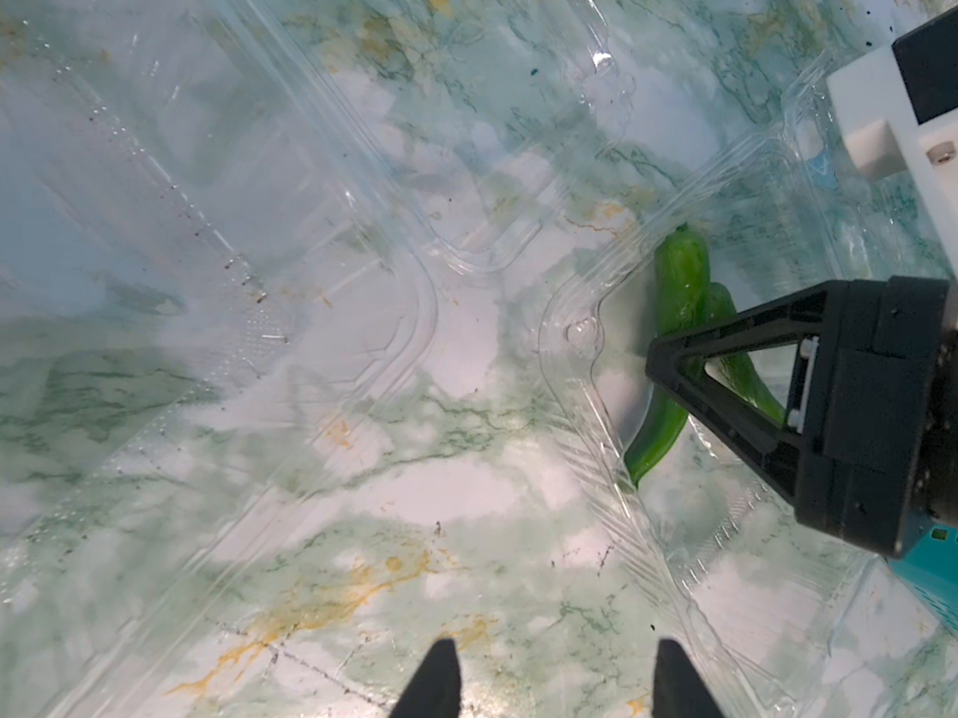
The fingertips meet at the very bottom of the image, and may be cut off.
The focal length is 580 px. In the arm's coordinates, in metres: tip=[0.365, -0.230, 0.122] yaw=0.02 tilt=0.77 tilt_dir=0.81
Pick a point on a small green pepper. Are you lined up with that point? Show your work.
Small green pepper: at (680, 256)
Going straight down, the gripper lands at: (357, 531)
Error right in the picture ~ 0.127 m
Error up in the picture ~ 0.092 m
Picture right, in the arm's axes = (cos(yaw), sin(yaw)) = (cos(0.02), sin(0.02)) = (1.000, 0.020)
Picture up, in the arm's axes = (-sin(yaw), cos(yaw)) = (-0.020, 1.000)
Move = error right * picture right + error up * picture up = 0.127 * (1.000, 0.020) + 0.092 * (-0.020, 1.000) = (0.125, 0.095) m
New position = tip + move = (0.365, -0.230) + (0.125, 0.095) = (0.490, -0.135) m
Distance to move = sqrt(0.125**2 + 0.095**2) = 0.157 m
Lined up (within 0.02 m)? 0.157 >= 0.02, so no
